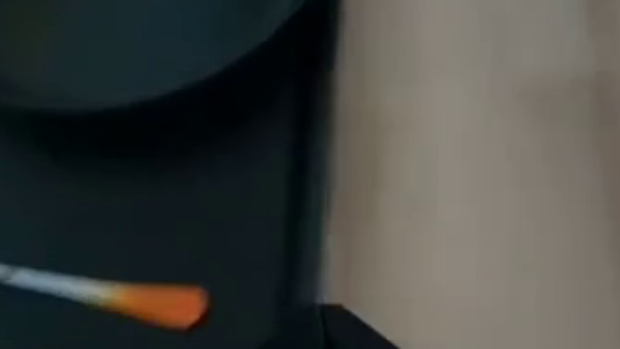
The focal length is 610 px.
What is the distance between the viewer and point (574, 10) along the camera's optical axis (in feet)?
1.150

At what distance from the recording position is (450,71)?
33.4 centimetres

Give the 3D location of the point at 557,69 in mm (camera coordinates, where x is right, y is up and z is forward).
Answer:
(129, 54, 331)

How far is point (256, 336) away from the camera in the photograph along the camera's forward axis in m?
0.267

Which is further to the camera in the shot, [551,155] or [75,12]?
[75,12]

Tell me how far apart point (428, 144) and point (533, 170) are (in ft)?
0.169

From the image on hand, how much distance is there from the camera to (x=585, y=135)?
30.9 centimetres

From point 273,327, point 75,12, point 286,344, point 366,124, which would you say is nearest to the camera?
point 286,344

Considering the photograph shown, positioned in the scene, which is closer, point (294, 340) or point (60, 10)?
point (294, 340)

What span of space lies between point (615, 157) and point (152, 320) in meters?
0.235

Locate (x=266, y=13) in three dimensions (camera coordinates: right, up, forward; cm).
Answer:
(-2.6, 9.2, 36.1)

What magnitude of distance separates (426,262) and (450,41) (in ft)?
0.432

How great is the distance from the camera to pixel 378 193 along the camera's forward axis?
300mm

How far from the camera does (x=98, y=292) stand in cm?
28.1

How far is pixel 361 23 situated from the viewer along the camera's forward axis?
14.02 inches

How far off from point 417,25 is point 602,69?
0.325 feet

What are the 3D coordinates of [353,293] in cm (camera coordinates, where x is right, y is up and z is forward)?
(2.0, -5.5, 27.5)

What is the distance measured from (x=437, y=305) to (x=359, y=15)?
0.176m

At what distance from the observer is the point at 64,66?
1.158 ft

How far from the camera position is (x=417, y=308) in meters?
0.270

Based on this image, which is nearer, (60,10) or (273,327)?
(273,327)

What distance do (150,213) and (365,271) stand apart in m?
0.111

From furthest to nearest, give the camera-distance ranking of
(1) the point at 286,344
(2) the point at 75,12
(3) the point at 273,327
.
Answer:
(2) the point at 75,12
(3) the point at 273,327
(1) the point at 286,344
